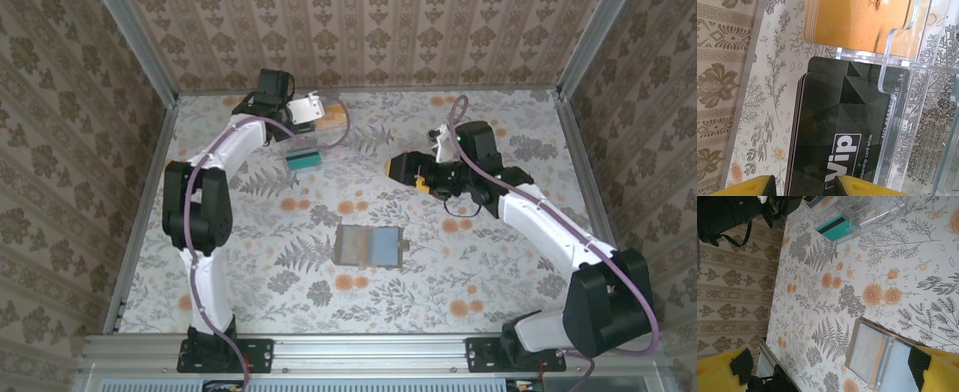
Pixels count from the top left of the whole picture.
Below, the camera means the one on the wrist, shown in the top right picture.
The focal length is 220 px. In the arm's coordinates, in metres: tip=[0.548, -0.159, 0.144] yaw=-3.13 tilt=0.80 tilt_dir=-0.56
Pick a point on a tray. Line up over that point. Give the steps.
Tray: at (935, 81)
Where the gripper would land: (826, 174)
Offset right in the image: about 0.027 m
Offset up in the image: about 0.046 m
Image right, in the arm's axes = (cos(yaw), sin(yaw)) = (cos(-3.13), sin(-3.13)) = (-1.000, -0.012)
Image up, in the arm's axes = (-sin(yaw), cos(yaw)) = (0.012, -1.000)
Move = offset right * image right + offset up * image up = 0.027 * (-1.000, -0.012) + 0.046 * (0.012, -1.000) = (-0.026, -0.046) m
New position = tip + move = (0.548, -0.159) + (-0.026, -0.046) = (0.522, -0.205) m
Length of the move = sqrt((-0.026)^2 + (-0.046)^2) = 0.053 m
Lined up to begin with (within 0.02 m)? 0.053 >= 0.02, so no
